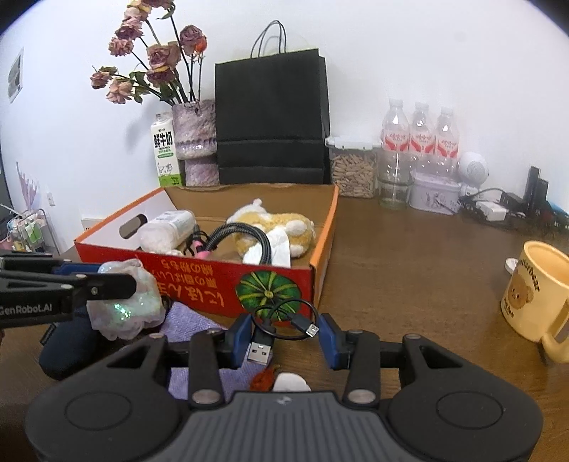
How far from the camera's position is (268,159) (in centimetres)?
56.0

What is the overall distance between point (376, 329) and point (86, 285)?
0.784ft

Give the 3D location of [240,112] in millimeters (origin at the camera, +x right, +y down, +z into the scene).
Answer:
(-101, -322, 524)

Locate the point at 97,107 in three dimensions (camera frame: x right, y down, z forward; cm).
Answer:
(-75.0, -59.7, 72.9)

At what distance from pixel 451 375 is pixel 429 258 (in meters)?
0.319

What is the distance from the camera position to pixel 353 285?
0.295 m

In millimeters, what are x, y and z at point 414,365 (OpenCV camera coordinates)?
(39, 33, 68)

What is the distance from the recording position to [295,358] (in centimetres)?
21.3

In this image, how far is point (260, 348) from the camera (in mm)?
136

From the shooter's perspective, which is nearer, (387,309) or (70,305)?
(70,305)

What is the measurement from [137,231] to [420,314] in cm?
42.3

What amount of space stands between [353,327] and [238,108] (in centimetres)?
51.6

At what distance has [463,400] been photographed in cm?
4.6

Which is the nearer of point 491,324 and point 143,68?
point 491,324

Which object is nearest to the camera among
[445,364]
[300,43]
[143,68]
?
[445,364]

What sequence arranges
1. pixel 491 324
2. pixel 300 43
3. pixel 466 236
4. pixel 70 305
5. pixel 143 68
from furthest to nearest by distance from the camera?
pixel 143 68 → pixel 300 43 → pixel 466 236 → pixel 491 324 → pixel 70 305

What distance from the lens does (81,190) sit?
3.229 feet

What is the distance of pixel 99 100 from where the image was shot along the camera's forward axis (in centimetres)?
71.1

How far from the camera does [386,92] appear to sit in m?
0.498

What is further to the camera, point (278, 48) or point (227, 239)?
point (278, 48)

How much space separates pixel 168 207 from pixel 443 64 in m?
0.692

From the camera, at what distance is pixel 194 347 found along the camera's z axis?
82mm

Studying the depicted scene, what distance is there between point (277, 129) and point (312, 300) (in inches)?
17.04
